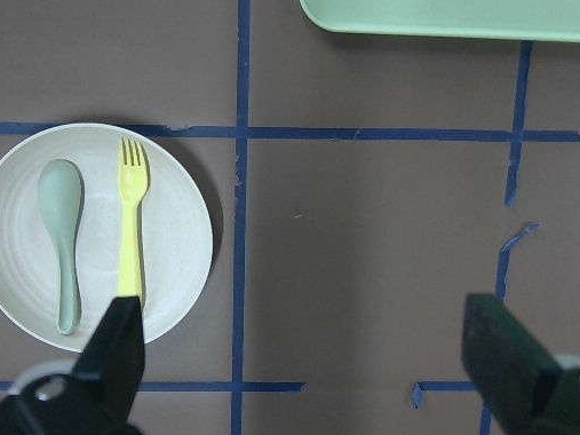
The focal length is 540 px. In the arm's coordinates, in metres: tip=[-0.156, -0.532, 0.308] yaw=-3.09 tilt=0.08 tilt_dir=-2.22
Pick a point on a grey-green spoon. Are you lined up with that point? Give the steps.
Grey-green spoon: pixel (60, 186)
Where the gripper would land: (266, 170)
Gap right in the picture ≈ -0.177 m
Gap up in the picture ≈ -0.007 m
Picture right, in the arm's axes = (cos(yaw), sin(yaw)) = (cos(-3.09), sin(-3.09)) = (-0.999, -0.052)
Picture up, in the arm's axes = (-sin(yaw), cos(yaw)) = (0.052, -0.999)
Move = gap right × picture right + gap up × picture up = -0.177 × (-0.999, -0.052) + (-0.007) × (0.052, -0.999) = (0.176, 0.016) m
New position = tip + move = (-0.156, -0.532) + (0.176, 0.016) = (0.020, -0.516) m
Distance to move = √(0.176² + 0.016²) = 0.177 m
Lined up (within 0.02 m)? 0.177 ≥ 0.02, so no
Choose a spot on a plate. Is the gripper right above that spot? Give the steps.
Plate: pixel (14, 248)
Where the gripper would land: (266, 170)
Gap right in the picture ≈ -0.221 m
Gap up in the picture ≈ -0.062 m
Picture right, in the arm's axes = (cos(yaw), sin(yaw)) = (cos(-3.09), sin(-3.09)) = (-0.999, -0.052)
Picture up, in the arm's axes = (-sin(yaw), cos(yaw)) = (0.052, -0.999)
Move = gap right × picture right + gap up × picture up = -0.221 × (-0.999, -0.052) + (-0.062) × (0.052, -0.999) = (0.218, 0.073) m
New position = tip + move = (-0.156, -0.532) + (0.218, 0.073) = (0.062, -0.459) m
Distance to move = √(0.218² + 0.073²) = 0.230 m
Lined up (within 0.02 m)? 0.230 ≥ 0.02, so no
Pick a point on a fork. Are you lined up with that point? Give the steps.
Fork: pixel (133, 158)
Where the gripper would land: (266, 170)
Gap right in the picture ≈ -0.113 m
Gap up in the picture ≈ 0.015 m
Picture right, in the arm's axes = (cos(yaw), sin(yaw)) = (cos(-3.09), sin(-3.09)) = (-0.999, -0.052)
Picture up, in the arm's axes = (-sin(yaw), cos(yaw)) = (0.052, -0.999)
Move = gap right × picture right + gap up × picture up = -0.113 × (-0.999, -0.052) + 0.015 × (0.052, -0.999) = (0.114, -0.009) m
New position = tip + move = (-0.156, -0.532) + (0.114, -0.009) = (-0.042, -0.541) m
Distance to move = √(0.114² + (-0.009)²) = 0.114 m
Lined up (within 0.02 m)? 0.114 ≥ 0.02, so no
